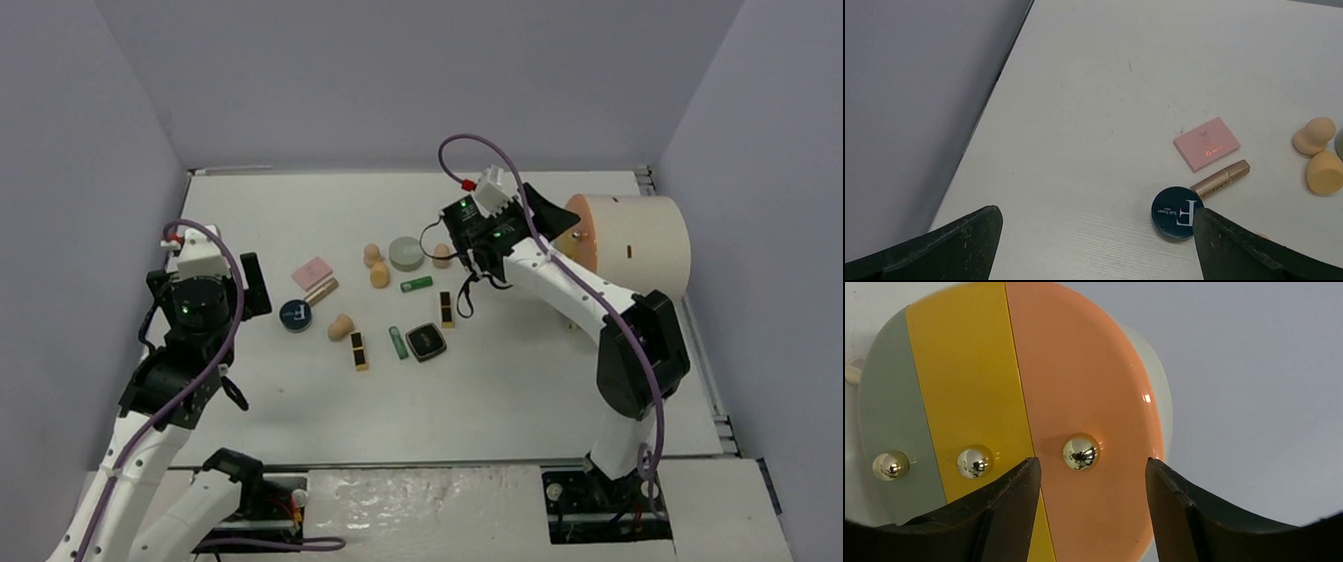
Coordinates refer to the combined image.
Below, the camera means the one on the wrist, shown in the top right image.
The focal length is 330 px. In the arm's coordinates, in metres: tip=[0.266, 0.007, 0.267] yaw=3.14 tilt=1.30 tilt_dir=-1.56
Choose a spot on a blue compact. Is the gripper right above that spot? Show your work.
Blue compact: pixel (1177, 211)
Spot straight below the gripper: (1112, 279)
Gap right in the picture: about 0.076 m
Gap up in the picture: about 0.073 m
Picture right, in the arm's axes = (cos(yaw), sin(yaw)) = (cos(3.14), sin(3.14)) = (-1.000, 0.002)
Picture up, in the arm's axes = (-sin(yaw), cos(yaw)) = (-0.002, -1.000)
Move = gap right * picture right + gap up * picture up = 0.076 * (-1.000, 0.002) + 0.073 * (-0.002, -1.000) = (-0.076, -0.073) m
Target = tip + move = (0.266, 0.007) + (-0.076, -0.073) = (0.190, -0.066) m
Length of the move = sqrt((-0.076)^2 + (-0.073)^2) = 0.105 m
Lined up (within 0.02 m)? 0.105 >= 0.02, so no
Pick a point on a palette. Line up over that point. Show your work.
Palette: pixel (1206, 144)
Spot straight below the gripper: (1112, 279)
Gap right in the picture: about 0.125 m
Gap up in the picture: about 0.170 m
Picture right, in the arm's axes = (cos(yaw), sin(yaw)) = (cos(3.14), sin(3.14)) = (-1.000, 0.002)
Picture up, in the arm's axes = (-sin(yaw), cos(yaw)) = (-0.002, -1.000)
Move = gap right * picture right + gap up * picture up = 0.125 * (-1.000, 0.002) + 0.170 * (-0.002, -1.000) = (-0.125, -0.170) m
Target = tip + move = (0.266, 0.007) + (-0.125, -0.170) = (0.141, -0.163) m
Length of the move = sqrt((-0.125)^2 + (-0.170)^2) = 0.211 m
Lined up already (within 0.02 m)? 0.211 >= 0.02, so no
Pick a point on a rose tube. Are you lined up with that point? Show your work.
Rose tube: pixel (1221, 177)
Spot straight below the gripper: (1112, 279)
Gap right in the picture: about 0.136 m
Gap up in the picture: about 0.118 m
Picture right, in the arm's axes = (cos(yaw), sin(yaw)) = (cos(3.14), sin(3.14)) = (-1.000, 0.002)
Picture up, in the arm's axes = (-sin(yaw), cos(yaw)) = (-0.002, -1.000)
Move = gap right * picture right + gap up * picture up = 0.136 * (-1.000, 0.002) + 0.118 * (-0.002, -1.000) = (-0.136, -0.118) m
Target = tip + move = (0.266, 0.007) + (-0.136, -0.118) = (0.130, -0.111) m
Length of the move = sqrt((-0.136)^2 + (-0.118)^2) = 0.180 m
Lined up (within 0.02 m)? 0.180 >= 0.02, so no
